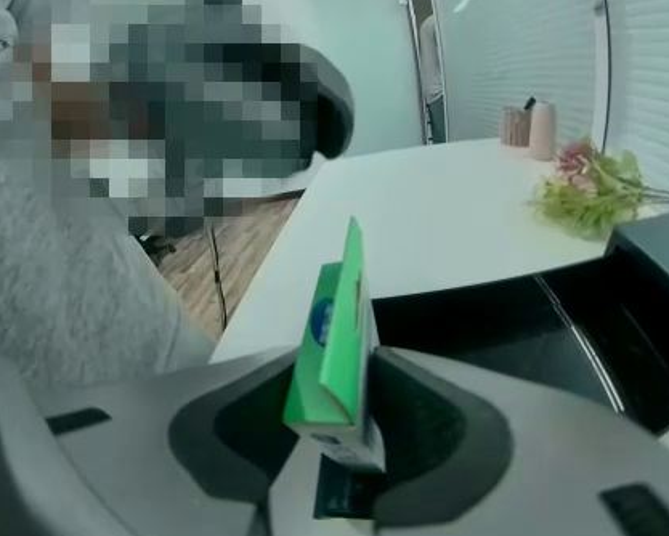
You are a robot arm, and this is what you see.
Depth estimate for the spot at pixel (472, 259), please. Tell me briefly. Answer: The range from the camera to the spot at pixel (472, 259) is 243 millimetres.
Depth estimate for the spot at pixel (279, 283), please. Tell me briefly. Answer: The range from the camera to the spot at pixel (279, 283) is 295 millimetres.
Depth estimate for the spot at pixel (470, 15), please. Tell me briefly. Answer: The range from the camera to the spot at pixel (470, 15) is 530 millimetres.
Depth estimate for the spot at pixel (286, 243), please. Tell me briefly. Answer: The range from the camera to the spot at pixel (286, 243) is 368 millimetres.
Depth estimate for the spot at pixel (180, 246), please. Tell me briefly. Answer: The range from the camera to the spot at pixel (180, 246) is 2263 millimetres.
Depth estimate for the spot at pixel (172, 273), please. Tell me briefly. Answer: The range from the camera to the spot at pixel (172, 273) is 1876 millimetres.
